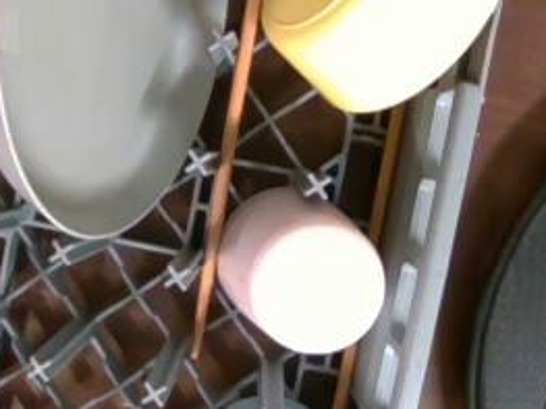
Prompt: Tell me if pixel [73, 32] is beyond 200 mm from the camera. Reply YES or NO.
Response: YES

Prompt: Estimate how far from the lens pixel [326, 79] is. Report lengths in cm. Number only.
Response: 29

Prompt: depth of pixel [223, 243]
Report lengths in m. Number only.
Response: 0.34

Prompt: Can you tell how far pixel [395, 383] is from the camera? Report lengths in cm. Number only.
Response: 30

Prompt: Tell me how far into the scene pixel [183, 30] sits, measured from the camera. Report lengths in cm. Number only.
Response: 35

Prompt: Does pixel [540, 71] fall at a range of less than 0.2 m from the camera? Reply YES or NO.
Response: NO

